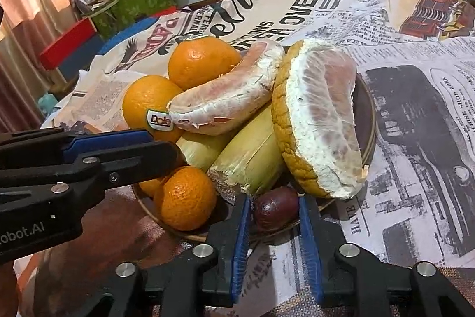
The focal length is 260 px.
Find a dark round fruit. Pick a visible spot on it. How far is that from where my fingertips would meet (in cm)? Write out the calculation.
Where the fingertips would meet: at (274, 211), depth ≈ 12.9 cm
Dark round fruit: at (276, 207), depth ≈ 12.2 cm
Forward = object depth - fingertip depth = 12.2 - 12.9 = -0.7 cm
Right of the fingertips ≈ 0.1 cm
Down from the fingertips ≈ -0.4 cm
Straight-line distance = sqrt(forward^2 + right^2 + down^2) = sqrt((-0.7)^2 + 0.1^2 + (-0.4)^2) = 0.8 cm
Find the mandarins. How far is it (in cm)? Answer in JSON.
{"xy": [185, 198], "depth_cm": 12.7}
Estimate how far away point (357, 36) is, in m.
0.266
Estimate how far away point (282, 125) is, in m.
0.128
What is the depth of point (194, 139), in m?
0.158
